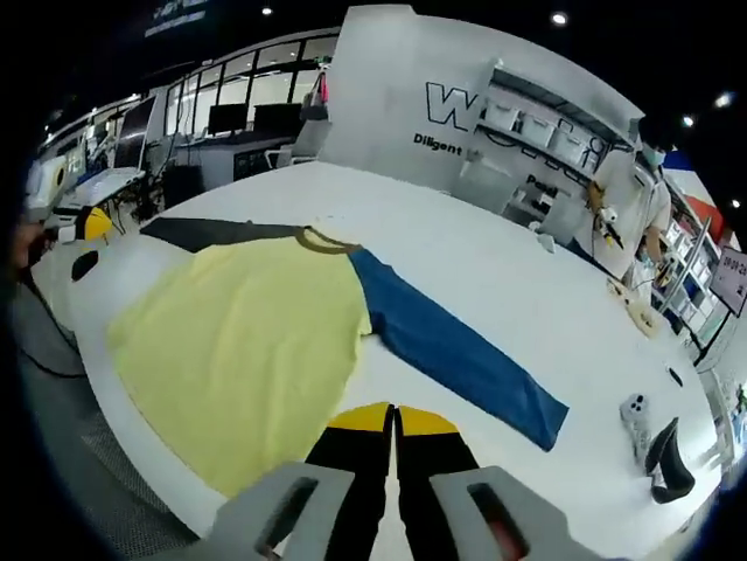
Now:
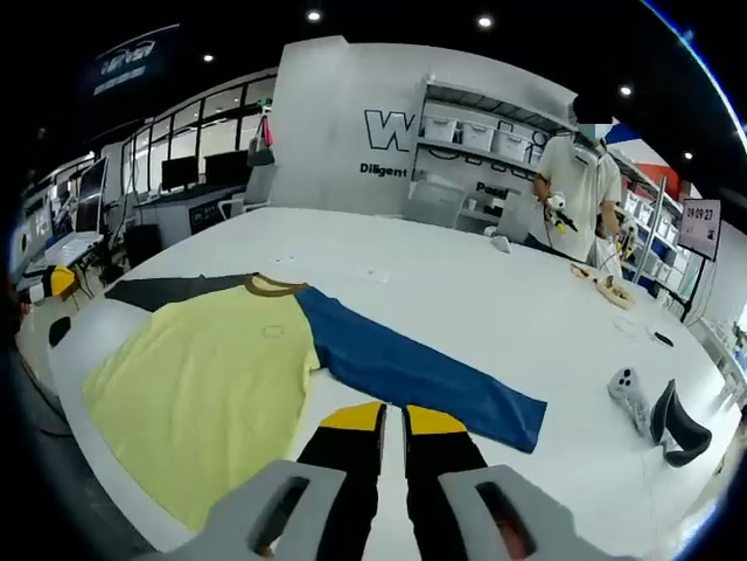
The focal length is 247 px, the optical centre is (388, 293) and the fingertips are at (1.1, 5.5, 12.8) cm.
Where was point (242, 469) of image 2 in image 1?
[281, 434]
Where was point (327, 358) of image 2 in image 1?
[381, 324]
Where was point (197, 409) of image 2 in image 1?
[238, 362]
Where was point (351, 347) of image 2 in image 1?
[404, 317]
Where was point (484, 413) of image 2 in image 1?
[516, 403]
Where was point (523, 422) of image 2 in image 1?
[546, 421]
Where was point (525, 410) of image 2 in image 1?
[549, 410]
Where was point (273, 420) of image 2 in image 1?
[320, 382]
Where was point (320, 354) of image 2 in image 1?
[373, 320]
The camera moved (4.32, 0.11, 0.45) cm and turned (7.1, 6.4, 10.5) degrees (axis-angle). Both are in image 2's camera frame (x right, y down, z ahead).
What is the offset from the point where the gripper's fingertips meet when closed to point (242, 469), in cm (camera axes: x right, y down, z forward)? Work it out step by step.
Match in image 1: (281, 434)
Lens distortion: too large to triangulate
Depth ~ 15.5 cm
Right of the camera ~ -13.6 cm
Down from the camera ~ 16.3 cm
Offset = (right, down, depth) - fingertips = (-13.6, 16.3, 15.5) - (1.1, 5.5, 12.8) = (-14.7, 10.8, 2.7) cm
Between the fingers? no
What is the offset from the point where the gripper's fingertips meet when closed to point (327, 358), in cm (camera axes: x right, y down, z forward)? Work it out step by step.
Match in image 1: (381, 324)
Lens distortion: too large to triangulate
Depth ~ 29.1 cm
Right of the camera ~ -7.6 cm
Down from the camera ~ 8.0 cm
Offset = (right, down, depth) - fingertips = (-7.6, 8.0, 29.1) - (1.1, 5.5, 12.8) = (-8.7, 2.5, 16.3) cm
Between the fingers? no
